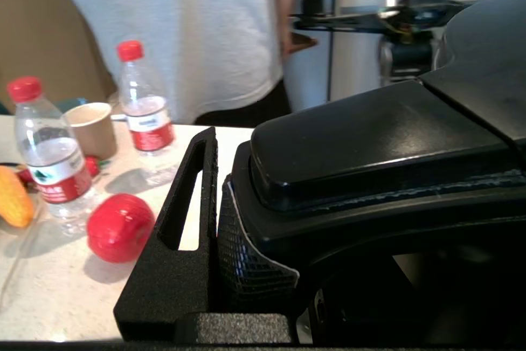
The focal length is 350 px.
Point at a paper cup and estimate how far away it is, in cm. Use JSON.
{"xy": [92, 130], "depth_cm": 55.0}
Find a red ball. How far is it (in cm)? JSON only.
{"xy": [120, 227], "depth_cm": 38.6}
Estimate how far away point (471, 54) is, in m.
0.08
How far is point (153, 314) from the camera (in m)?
0.07
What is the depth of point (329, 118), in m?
0.08
